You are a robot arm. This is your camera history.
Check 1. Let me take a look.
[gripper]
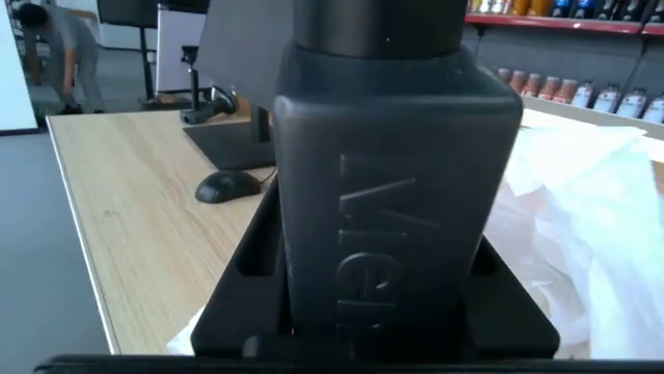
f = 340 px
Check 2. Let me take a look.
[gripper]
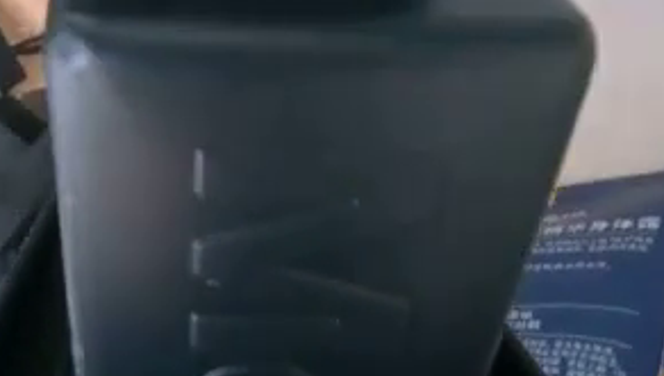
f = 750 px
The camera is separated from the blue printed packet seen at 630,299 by 23.3cm.
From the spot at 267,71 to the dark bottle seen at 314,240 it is 1.4cm.
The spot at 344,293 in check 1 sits 7.1cm from the camera.
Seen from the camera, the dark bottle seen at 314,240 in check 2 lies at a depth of 5.7cm.
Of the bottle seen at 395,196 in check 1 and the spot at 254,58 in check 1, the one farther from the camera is the spot at 254,58 in check 1.
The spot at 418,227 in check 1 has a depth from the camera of 6.2cm.
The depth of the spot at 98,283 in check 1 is 32.2cm.
